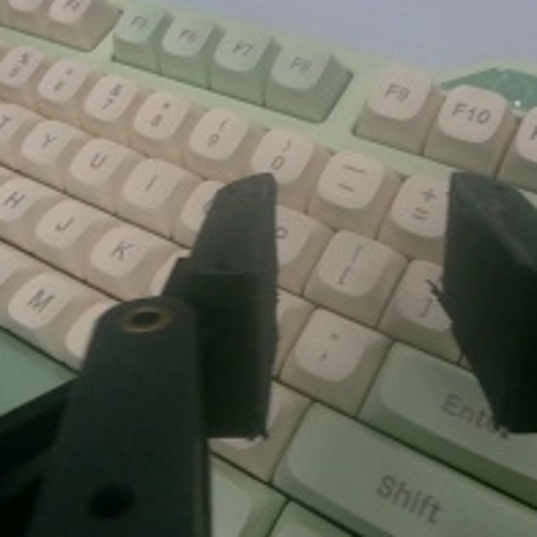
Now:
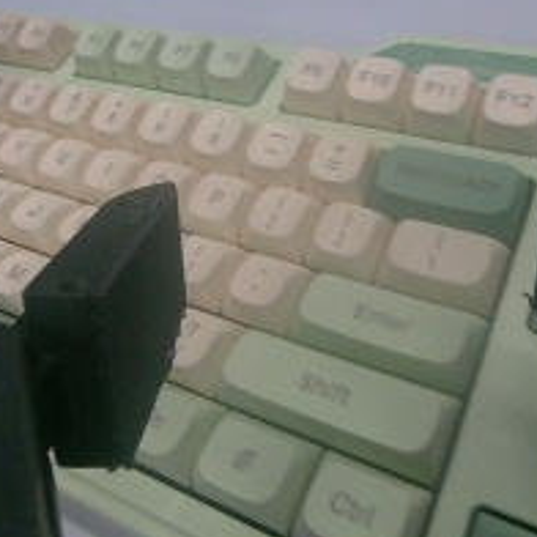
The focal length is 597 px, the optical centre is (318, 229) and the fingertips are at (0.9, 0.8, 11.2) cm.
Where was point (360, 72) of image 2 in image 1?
[455, 103]
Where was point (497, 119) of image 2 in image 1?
out of view
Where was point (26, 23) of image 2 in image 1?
out of view
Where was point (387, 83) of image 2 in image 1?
[487, 121]
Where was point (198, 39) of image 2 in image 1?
[262, 38]
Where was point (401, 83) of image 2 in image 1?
[502, 123]
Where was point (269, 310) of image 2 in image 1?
[341, 388]
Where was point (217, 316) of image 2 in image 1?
[279, 382]
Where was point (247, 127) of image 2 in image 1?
[318, 153]
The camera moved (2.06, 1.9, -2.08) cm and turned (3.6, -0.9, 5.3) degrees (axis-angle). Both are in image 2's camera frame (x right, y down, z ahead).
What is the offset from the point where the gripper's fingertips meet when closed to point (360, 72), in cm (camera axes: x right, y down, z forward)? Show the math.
Match in image 1: (455, 103)
Lens distortion: small
Corrected for the turn = (455, 103) rotated by (-3.6, 0.9, -5.3) degrees = (453, 129)
Parallax in x = 453 - 360 = 93 px
Pixels from centre = 453 - 318 = 135 px
Depth = (focal length * move right - pixels from centre * move ahead) / parallax = (597 * 2.06 - 135 * (-2.08)) / 93 = (1229.82 - (-280.8)) / 93 = 1510.62 / 93 = 16.2 cm
Right of the camera = (x - centre x) * depth / focal length = (360 - 318) * 16.2 / 597 = 1.1 cm
Down from the camera = (y - centre y) * depth / focal length = (72 - 229) * 16.2 / 597 = -4.3 cm
From the fingertips = (right, down, depth) - fingertips = (1.1, -4.3, 16.2) - (0.9, 0.8, 11.2) = (0.2, -5.1, 5.0) cm
Between the fingers? no
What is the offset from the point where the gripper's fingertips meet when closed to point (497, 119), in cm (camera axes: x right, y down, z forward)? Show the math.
Match in image 1: out of view, so can't triangulate
Depth by eye: about 14.6 cm
Right of the camera = (x - centre x) * depth / focal length = (497 - 318) * 14.6 / 597 = 4.4 cm
Down from the camera = (y - centre y) * depth / focal length = (119 - 229) * 14.6 / 597 = -2.7 cm
From the fingertips = (right, down, depth) - fingertips = (4.4, -2.7, 14.6) - (0.9, 0.8, 11.2) = (3.5, -3.5, 3.4) cm
Between the fingers? no
